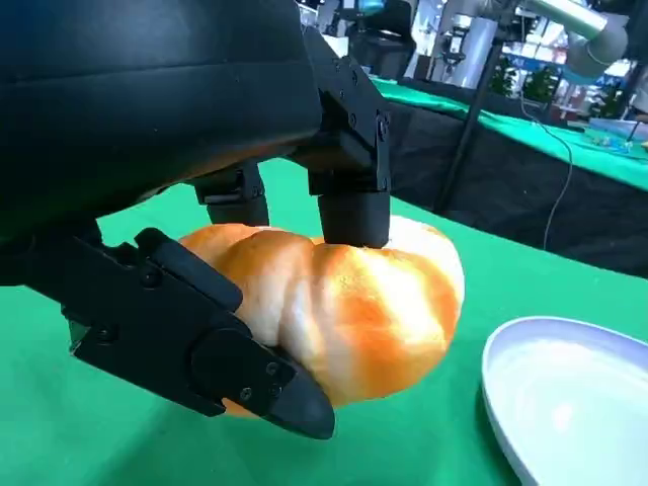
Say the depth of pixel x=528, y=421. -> 222 millimeters
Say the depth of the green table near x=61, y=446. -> 162 millimeters
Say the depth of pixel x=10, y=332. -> 210 millimeters
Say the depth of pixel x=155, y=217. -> 371 millimeters
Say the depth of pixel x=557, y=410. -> 236 millimeters
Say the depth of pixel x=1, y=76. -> 50 millimeters
